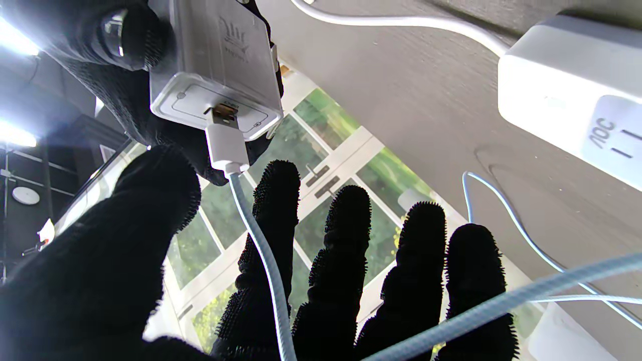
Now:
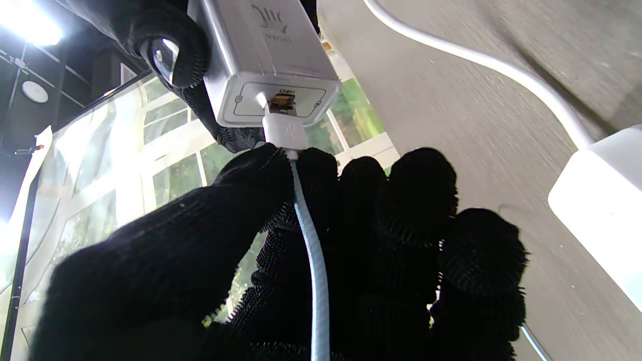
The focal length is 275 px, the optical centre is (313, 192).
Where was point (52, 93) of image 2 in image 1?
[43, 192]
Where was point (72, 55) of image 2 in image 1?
[53, 151]
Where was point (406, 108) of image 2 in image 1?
[370, 94]
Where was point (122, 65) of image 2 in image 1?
[101, 146]
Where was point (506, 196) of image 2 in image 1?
[477, 134]
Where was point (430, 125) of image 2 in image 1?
[395, 100]
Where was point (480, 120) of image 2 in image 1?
[431, 76]
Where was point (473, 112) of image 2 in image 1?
[423, 72]
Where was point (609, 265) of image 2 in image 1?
[562, 143]
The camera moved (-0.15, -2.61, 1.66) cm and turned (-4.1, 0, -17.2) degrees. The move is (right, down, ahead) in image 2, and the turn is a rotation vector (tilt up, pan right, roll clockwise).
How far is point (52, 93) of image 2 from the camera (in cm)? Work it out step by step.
Match in image 1: (43, 192)
Lens distortion: small
Without the rotation = (43, 192) rotated by (4.1, 0, 17.2) degrees = (55, 92)
Disparity in x = 55 - 52 = 3 px, too small to triangulate
Depth ≈ 264.2 cm
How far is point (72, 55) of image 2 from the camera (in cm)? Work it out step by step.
Match in image 1: (53, 151)
Lens distortion: small
Without the rotation = (53, 151) rotated by (4.1, 0, 17.2) degrees = (74, 54)
Disparity in x = 74 - 72 = 2 px, too small to triangulate
Depth ≈ 295.7 cm
